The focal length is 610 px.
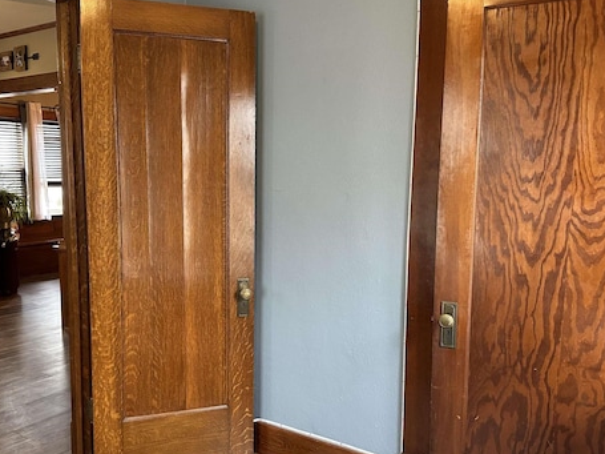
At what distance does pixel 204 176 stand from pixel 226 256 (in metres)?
0.37

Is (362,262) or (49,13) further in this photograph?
(49,13)

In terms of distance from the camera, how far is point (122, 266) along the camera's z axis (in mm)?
2522

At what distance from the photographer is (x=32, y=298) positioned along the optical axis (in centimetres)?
652

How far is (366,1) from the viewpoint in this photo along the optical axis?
2470mm

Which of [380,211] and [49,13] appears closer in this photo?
[380,211]

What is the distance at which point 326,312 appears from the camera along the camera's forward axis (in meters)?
2.67

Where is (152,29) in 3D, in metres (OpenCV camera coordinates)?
(-0.62, -0.81, 2.49)

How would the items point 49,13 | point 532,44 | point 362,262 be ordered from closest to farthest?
point 532,44, point 362,262, point 49,13

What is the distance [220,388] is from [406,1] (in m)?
1.81

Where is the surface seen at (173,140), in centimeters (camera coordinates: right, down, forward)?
(-55, -37, 256)

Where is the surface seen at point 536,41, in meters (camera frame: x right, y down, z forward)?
(0.78, -0.61, 2.12)

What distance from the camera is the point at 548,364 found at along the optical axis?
2.17 metres

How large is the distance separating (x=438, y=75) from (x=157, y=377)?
5.59 ft

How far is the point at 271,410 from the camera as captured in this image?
2.88 meters

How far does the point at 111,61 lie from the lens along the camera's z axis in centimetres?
242

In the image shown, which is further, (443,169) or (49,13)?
(49,13)

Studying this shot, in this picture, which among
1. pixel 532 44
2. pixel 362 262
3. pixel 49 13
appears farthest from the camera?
pixel 49 13

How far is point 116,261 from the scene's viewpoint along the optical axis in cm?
250

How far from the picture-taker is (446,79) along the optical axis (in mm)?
2260

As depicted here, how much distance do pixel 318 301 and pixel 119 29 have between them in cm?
141

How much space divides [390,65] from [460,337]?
3.53 ft

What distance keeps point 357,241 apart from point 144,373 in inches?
43.1
